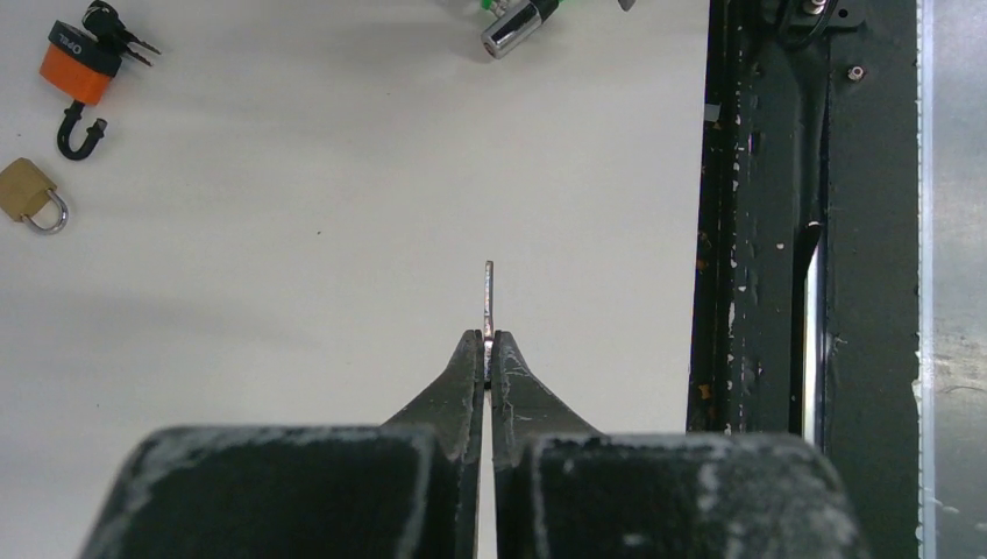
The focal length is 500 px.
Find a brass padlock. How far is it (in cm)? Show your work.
Location: (29, 189)
Edges: (13, 219), (50, 179)
Size in pixels = √((50 − 13)² + (219 − 179)²) = 54 px
Actual size ≈ 3.9 cm
Distance = focal length × actual size ÷ size in pixels = 500 × 3.9 ÷ 54 = 36.1 cm
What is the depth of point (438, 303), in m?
0.35
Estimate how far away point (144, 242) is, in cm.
36.2
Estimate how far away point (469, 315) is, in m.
0.34
